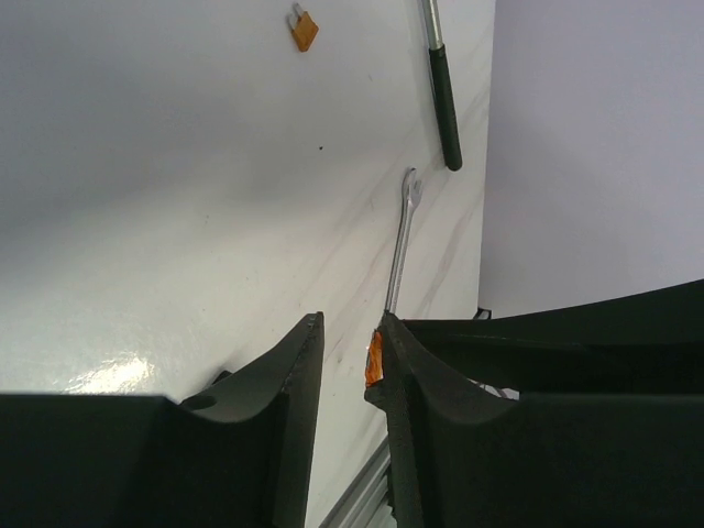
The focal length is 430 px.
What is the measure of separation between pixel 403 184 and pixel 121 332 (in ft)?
0.90

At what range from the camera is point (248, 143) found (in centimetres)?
21.7

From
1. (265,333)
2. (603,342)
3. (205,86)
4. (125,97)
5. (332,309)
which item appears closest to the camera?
(603,342)

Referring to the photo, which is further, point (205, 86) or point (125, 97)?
point (205, 86)

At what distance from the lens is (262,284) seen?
24.1 centimetres

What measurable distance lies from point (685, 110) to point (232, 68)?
1.957ft

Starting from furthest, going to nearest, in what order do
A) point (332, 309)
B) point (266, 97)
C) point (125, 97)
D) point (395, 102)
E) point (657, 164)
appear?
point (657, 164), point (395, 102), point (332, 309), point (266, 97), point (125, 97)

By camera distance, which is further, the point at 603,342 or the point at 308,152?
the point at 308,152

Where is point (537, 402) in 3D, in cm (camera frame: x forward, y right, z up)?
(3.5, 1.5, -1.1)

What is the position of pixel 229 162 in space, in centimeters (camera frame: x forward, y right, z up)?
(20.8, -6.0, 5.0)

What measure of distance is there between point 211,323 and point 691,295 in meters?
0.20

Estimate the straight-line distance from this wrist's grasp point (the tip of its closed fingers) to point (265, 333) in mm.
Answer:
111

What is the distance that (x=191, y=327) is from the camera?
0.663ft

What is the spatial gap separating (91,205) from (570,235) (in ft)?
2.07

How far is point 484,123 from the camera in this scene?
0.59 m

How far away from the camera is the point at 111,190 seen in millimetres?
160

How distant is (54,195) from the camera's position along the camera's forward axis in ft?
0.47

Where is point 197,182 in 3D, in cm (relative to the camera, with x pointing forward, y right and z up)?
(19.3, -7.0, 3.8)

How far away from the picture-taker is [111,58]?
0.503 ft

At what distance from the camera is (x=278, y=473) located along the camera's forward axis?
0.222 ft

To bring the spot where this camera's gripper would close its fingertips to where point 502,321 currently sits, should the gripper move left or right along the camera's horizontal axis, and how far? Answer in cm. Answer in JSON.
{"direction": "right", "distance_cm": 6.0}

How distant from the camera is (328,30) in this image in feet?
0.86

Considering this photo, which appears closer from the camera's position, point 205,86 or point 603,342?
point 603,342

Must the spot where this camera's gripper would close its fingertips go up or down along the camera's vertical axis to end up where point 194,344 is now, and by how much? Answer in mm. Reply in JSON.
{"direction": "down", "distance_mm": 20}

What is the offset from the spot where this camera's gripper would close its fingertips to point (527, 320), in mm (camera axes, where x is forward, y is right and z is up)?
(4, 69, -2)

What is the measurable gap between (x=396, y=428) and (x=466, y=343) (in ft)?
0.22

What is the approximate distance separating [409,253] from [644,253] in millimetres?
397
